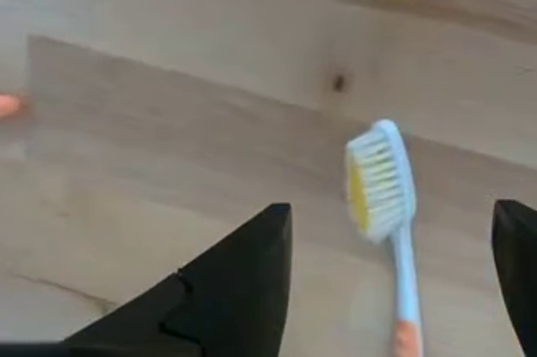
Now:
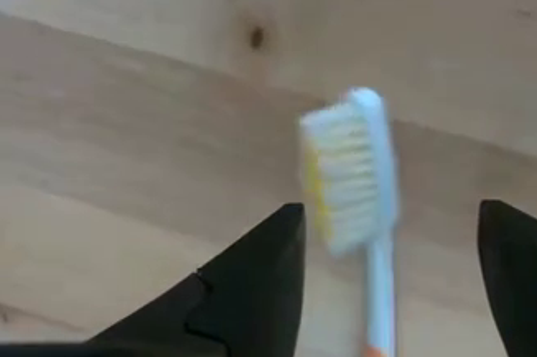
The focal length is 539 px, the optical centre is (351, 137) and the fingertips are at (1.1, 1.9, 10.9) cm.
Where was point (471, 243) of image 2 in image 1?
[482, 233]
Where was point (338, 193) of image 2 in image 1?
[372, 195]
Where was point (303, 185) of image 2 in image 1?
[350, 190]
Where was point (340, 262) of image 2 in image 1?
[380, 251]
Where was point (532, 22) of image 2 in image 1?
[529, 75]
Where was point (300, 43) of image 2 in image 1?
[369, 88]
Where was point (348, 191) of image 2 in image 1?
[378, 193]
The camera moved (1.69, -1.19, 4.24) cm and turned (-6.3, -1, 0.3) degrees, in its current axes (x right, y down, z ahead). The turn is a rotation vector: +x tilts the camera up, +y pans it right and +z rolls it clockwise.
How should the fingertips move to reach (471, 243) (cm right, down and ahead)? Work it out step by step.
In image 1: (482, 233)
Lens distortion: small
Without the rotation = (482, 233) rotated by (6.3, 1, -0.3) degrees = (491, 172)
Parallax in y = 172 - 243 = -71 px
Pixels from centre = 172 - 137 = 35 px
Depth = (focal length * move down - pixels from centre * move ahead) / parallax = (539 * (-1.19) - 35 * 4.24) / (-71) = (-641.41 - 148.4) / (-71) = -789.81 / (-71) = 11.1 cm
Right of the camera = (x - centre x) * depth / focal length = (471 - 351) * 11.1 / 539 = 2.5 cm
Down from the camera = (y - centre y) * depth / focal length = (243 - 137) * 11.1 / 539 = 2.2 cm
From the fingertips = (right, down, depth) - fingertips = (2.5, 2.2, 11.1) - (1.1, 1.9, 10.9) = (1.4, 0.3, 0.2) cm
Is that point where the fingertips would close? yes
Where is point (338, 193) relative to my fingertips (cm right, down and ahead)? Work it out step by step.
In image 1: (372, 195)
Lens distortion: small
Without the rotation = (372, 195) rotated by (6.3, 1, -0.3) degrees = (381, 135)
Parallax in y = 135 - 193 = -58 px
Pixels from centre = 135 - 137 = -2 px
Depth = (focal length * move down - pixels from centre * move ahead) / parallax = (539 * (-1.19) - (-2) * 4.24) / (-58) = (-641.41 - (-8.48)) / (-58) = -632.93 / (-58) = 10.9 cm
Right of the camera = (x - centre x) * depth / focal length = (338 - 351) * 10.9 / 539 = -0.3 cm
Down from the camera = (y - centre y) * depth / focal length = (193 - 137) * 10.9 / 539 = 1.1 cm
From the fingertips = (right, down, depth) - fingertips = (-0.3, 1.1, 10.9) - (1.1, 1.9, 10.9) = (-1.4, -0.8, 0.0) cm
Is that point where the fingertips would close? yes
